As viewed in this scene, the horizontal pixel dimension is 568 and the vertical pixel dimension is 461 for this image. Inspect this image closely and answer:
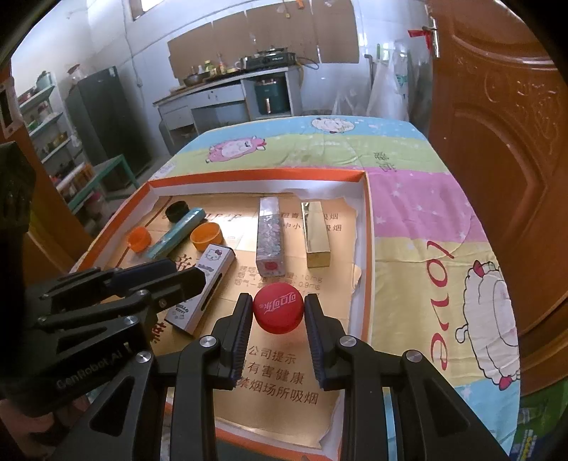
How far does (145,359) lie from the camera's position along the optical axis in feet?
0.20

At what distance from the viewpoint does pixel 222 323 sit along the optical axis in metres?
0.09

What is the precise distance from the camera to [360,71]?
1.30m

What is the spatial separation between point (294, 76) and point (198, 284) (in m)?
1.70

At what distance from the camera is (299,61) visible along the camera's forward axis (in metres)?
1.34

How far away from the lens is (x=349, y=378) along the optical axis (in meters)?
0.06

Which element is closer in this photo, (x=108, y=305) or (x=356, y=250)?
(x=108, y=305)

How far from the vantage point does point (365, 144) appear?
31.3 cm

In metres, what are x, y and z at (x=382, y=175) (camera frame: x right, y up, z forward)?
(0.129, 0.085, 0.245)

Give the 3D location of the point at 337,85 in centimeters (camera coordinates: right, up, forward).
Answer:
(47.8, 131.4, 143.7)

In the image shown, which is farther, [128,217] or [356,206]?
[128,217]

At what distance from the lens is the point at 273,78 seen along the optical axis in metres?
1.27

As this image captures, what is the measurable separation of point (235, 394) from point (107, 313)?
91mm

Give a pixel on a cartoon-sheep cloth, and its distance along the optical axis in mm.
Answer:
(426,213), 191 mm

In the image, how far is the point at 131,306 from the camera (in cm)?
8.4

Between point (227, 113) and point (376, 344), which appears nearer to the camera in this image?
point (376, 344)

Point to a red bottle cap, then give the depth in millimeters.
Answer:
[279,313], 116 millimeters

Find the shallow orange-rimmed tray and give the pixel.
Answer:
[367,227]

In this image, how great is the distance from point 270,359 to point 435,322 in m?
0.12

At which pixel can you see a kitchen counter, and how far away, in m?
[231,96], 1.312 m

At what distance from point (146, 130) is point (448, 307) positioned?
3.09m
